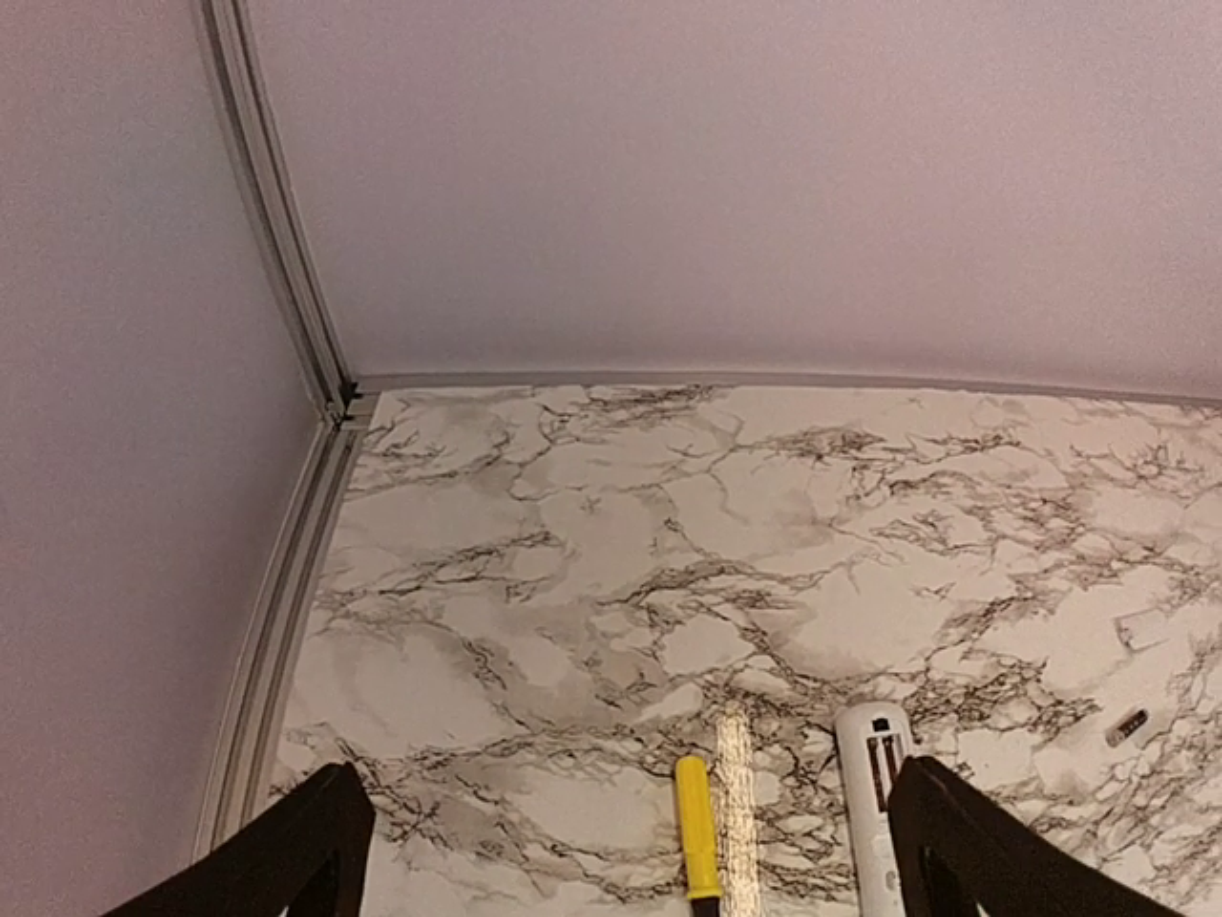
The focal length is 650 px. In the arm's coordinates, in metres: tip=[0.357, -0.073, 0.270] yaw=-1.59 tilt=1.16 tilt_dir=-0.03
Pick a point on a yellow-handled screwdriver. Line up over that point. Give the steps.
Yellow-handled screwdriver: pixel (697, 831)
Going straight down, the gripper lands at: (620, 911)
Error right in the picture ≈ 0.040 m
Error up in the picture ≈ 0.041 m
Picture right, in the arm's axes = (cos(yaw), sin(yaw)) = (cos(-1.59), sin(-1.59)) = (-0.019, -1.000)
Picture up, in the arm's axes = (-sin(yaw), cos(yaw)) = (1.000, -0.019)
Move = error right * picture right + error up * picture up = 0.040 * (-0.019, -1.000) + 0.041 * (1.000, -0.019) = (0.040, -0.041) m
New position = tip + move = (0.357, -0.073) + (0.040, -0.041) = (0.397, -0.114) m
Length of the move = sqrt(0.040^2 + (-0.041)^2) = 0.057 m
Lined up already (within 0.02 m)? 0.057 >= 0.02, so no
